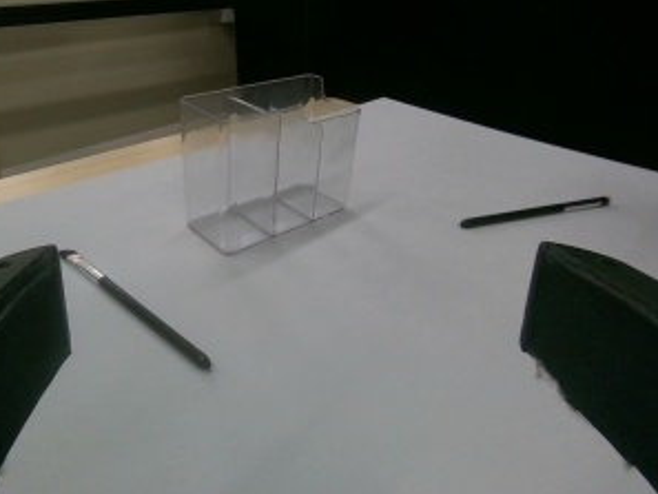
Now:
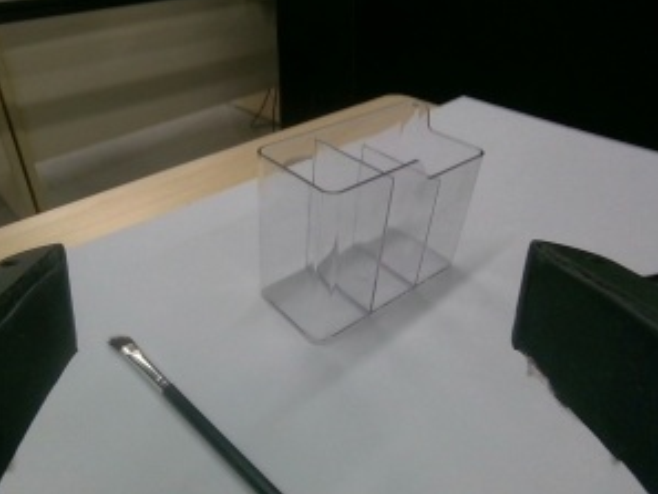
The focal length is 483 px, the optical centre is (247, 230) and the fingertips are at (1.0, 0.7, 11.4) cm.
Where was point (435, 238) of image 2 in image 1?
[326, 183]
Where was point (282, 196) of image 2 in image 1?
[199, 139]
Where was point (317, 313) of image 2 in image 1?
[229, 234]
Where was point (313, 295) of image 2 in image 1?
[228, 224]
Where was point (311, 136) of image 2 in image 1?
[224, 94]
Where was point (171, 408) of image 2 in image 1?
[104, 293]
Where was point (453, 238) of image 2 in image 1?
[342, 184]
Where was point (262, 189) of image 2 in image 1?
[184, 134]
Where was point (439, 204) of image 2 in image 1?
[325, 150]
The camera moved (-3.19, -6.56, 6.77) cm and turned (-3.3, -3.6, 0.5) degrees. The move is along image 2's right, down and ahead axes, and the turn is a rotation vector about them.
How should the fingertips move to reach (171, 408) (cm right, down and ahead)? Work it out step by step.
In image 1: (104, 293)
Lens distortion: small
Without the rotation = (104, 293) rotated by (3.3, 3.6, -0.5) degrees = (138, 265)
Disparity in y = 265 - 408 = -143 px
Pixels from centre = 265 - 230 = 35 px
Depth = (focal length * move down - pixels from centre * move ahead) / disparity = (483 * (-6.56) - 35 * 6.77) / (-143) = (-3168.48 - 236.95) / (-143) = -3405.43 / (-143) = 23.8 cm
Right of the camera = (x - centre x) * depth / focal length = (171 - 247) * 23.8 / 483 = -3.7 cm
Down from the camera = (y - centre y) * depth / focal length = (408 - 230) * 23.8 / 483 = 8.8 cm
From the fingertips = (right, down, depth) - fingertips = (-3.7, 8.8, 23.8) - (1.0, 0.7, 11.4) = (-4.7, 8.1, 12.4) cm
Between the fingers? no
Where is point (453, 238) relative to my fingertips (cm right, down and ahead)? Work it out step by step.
In image 1: (342, 184)
Lens distortion: small
Without the rotation = (342, 184) rotated by (3.3, 3.6, -0.5) degrees = (374, 154)
Disparity in y = 154 - 238 = -84 px
Pixels from centre = 154 - 230 = -76 px
Depth = (focal length * move down - pixels from centre * move ahead) / disparity = (483 * (-6.56) - (-76) * 6.77) / (-84) = (-3168.48 - (-514.52)) / (-84) = -2653.96 / (-84) = 31.6 cm
Right of the camera = (x - centre x) * depth / focal length = (453 - 247) * 31.6 / 483 = 13.5 cm
Down from the camera = (y - centre y) * depth / focal length = (238 - 230) * 31.6 / 483 = 0.5 cm
From the fingertips = (right, down, depth) - fingertips = (13.5, 0.5, 31.6) - (1.0, 0.7, 11.4) = (12.5, -0.2, 20.2) cm
Between the fingers? no
